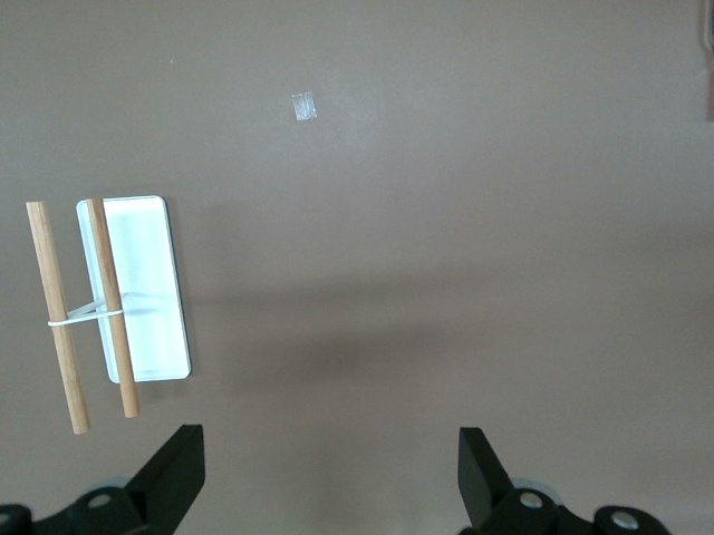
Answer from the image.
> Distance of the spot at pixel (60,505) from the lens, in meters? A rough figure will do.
It's 0.60 meters away.
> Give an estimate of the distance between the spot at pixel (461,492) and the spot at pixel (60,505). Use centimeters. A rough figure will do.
Somewhere around 69 centimeters.
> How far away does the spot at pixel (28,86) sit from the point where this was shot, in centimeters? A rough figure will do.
Depth: 51 centimeters.
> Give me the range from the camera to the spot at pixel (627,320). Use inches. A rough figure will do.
Approximately 23 inches.
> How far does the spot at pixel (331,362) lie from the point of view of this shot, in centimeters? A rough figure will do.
Close to 58 centimeters.
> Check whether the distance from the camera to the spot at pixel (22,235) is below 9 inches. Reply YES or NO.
NO.
